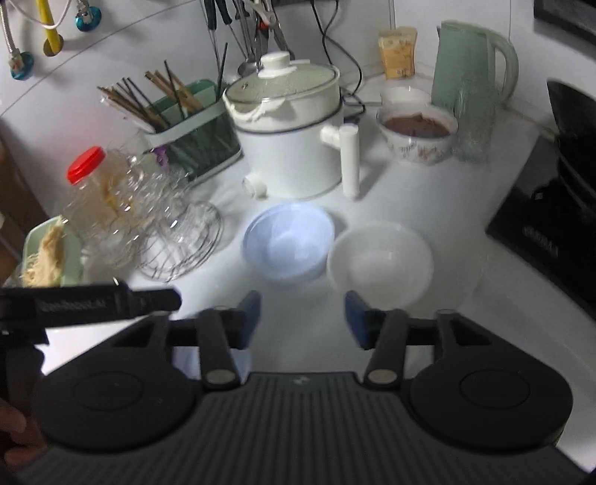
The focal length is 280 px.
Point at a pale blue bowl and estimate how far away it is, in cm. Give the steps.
Location: (289, 244)
Opposite edges: (288, 203), (288, 282)
Span in the image = 282 - 203 = 79 px
Actual span ~ 10.9 cm
Depth = focal length * actual span / span in the image = 280 * 10.9 / 79 = 38.6 cm
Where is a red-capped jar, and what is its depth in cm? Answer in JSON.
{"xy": [97, 187], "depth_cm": 37.3}
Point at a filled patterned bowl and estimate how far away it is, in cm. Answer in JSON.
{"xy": [417, 131], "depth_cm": 44.9}
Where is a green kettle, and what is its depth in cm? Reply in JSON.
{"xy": [473, 63], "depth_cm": 40.6}
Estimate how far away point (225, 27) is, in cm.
43.0
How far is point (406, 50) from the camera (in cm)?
71.0
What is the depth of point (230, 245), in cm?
40.6
